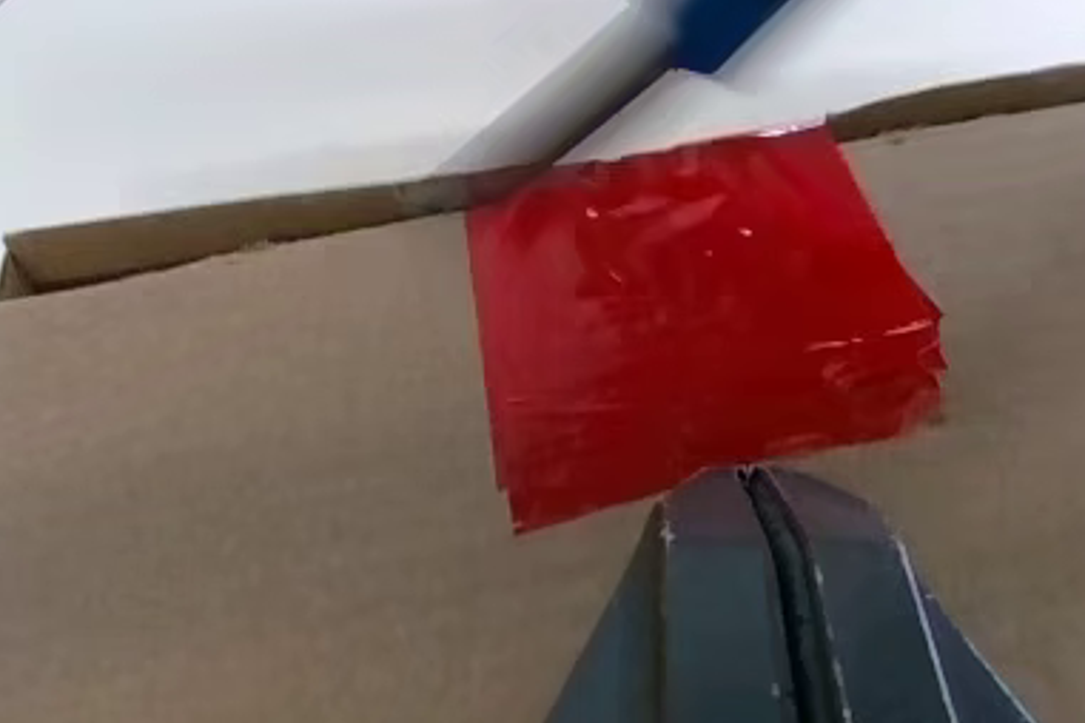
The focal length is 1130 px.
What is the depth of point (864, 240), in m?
0.125
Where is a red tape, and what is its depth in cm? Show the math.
Location: (701, 305)
Opposite edges: (486, 364), (894, 259)
Span in the image = sqrt((894 - 486)^2 + (364 - 259)^2) = 421 px
True span: about 4.6 cm
Depth = focal length * true span / span in the image = 1130 * 4.6 / 421 = 12.3 cm
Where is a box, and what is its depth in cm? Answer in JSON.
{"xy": [246, 653], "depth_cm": 9.9}
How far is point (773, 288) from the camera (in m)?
0.120
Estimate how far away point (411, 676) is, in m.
0.097
